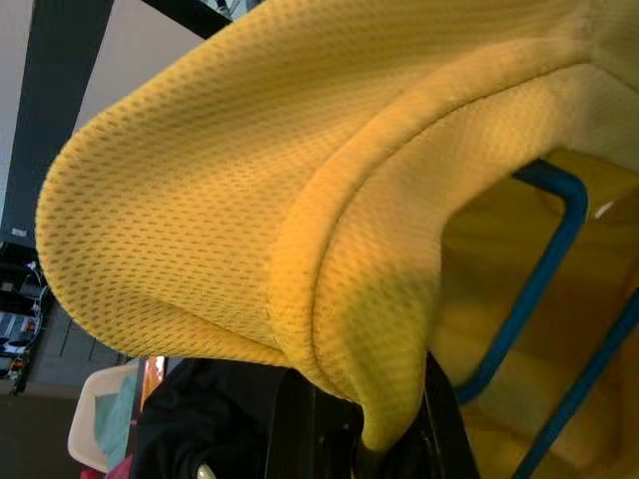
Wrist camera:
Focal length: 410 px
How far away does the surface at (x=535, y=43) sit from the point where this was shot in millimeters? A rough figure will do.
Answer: 70 millimeters
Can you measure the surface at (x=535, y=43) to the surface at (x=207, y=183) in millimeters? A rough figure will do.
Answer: 61 millimeters
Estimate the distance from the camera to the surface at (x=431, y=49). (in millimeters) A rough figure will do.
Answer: 68 millimeters
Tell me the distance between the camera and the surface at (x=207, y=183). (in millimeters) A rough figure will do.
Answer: 64 millimeters
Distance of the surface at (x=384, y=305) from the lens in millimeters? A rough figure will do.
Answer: 60 millimeters
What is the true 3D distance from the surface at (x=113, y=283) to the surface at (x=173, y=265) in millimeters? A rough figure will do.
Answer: 10 millimeters
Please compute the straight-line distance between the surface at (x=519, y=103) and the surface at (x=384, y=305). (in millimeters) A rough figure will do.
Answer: 43 millimeters
